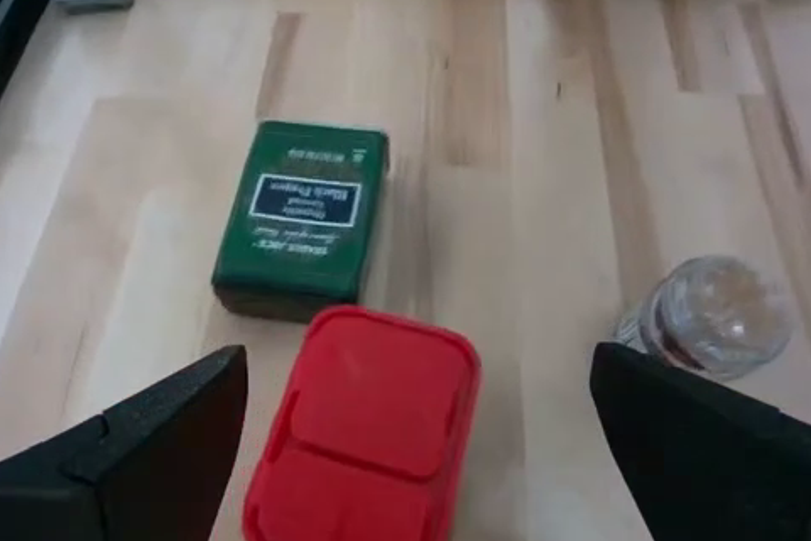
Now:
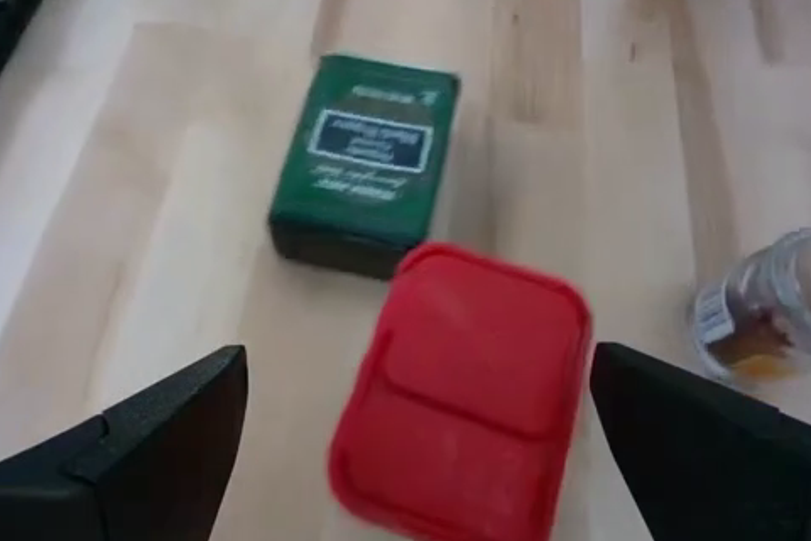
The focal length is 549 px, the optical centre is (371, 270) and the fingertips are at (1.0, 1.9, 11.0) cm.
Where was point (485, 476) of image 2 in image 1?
[379, 519]
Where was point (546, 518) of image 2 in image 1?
out of view
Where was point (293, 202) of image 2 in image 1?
[234, 262]
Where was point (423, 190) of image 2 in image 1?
[354, 243]
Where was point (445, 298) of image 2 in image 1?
[347, 356]
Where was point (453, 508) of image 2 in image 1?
out of view
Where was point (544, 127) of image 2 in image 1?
[475, 169]
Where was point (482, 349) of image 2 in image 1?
[378, 401]
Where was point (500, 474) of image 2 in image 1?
[392, 516]
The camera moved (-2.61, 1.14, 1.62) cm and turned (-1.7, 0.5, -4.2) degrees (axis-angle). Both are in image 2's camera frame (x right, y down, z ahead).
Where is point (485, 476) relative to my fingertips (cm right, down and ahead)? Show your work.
Same point in image 1: (379, 519)
Lens distortion: small
Corrected for the turn = (379, 519) rotated by (1.7, -0.5, 4.2) degrees = (357, 499)
Shift in x = 357 - 485 = -128 px
Pixels from centre = 357 - 371 = -14 px
Depth = (focal length · move right - pixels from centre · move ahead) / shift = (549 · (-2.61) - (-14) · 1.62) / (-128) = (-1432.89 - (-22.68)) / (-128) = -1410.21 / (-128) = 11.0 cm
Right of the camera = (x - centre x) · depth / focal length = (485 - 371) · 11.0 / 549 = 2.3 cm
Down from the camera = (y - centre y) · depth / focal length = (476 - 270) · 11.0 / 549 = 4.1 cm
Offset = (right, down, depth) - fingertips = (2.3, 4.1, 11.0) - (1.0, 1.9, 11.0) = (1.3, 2.2, 0.0) cm
Between the fingers? no
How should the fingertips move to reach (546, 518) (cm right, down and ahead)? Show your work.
Same point in image 1: out of view, so can't triangulate
Depth by eye ≈ 10.8 cm
Right of the camera = (x - centre x) · depth / focal length = (546 - 371) · 10.8 / 549 = 3.4 cm
Down from the camera = (y - centre y) · depth / focal length = (518 - 270) · 10.8 / 549 = 4.9 cm
Offset = (right, down, depth) - fingertips = (3.4, 4.9, 10.8) - (1.0, 1.9, 11.0) = (2.4, 3.0, -0.2) cm
Between the fingers? no
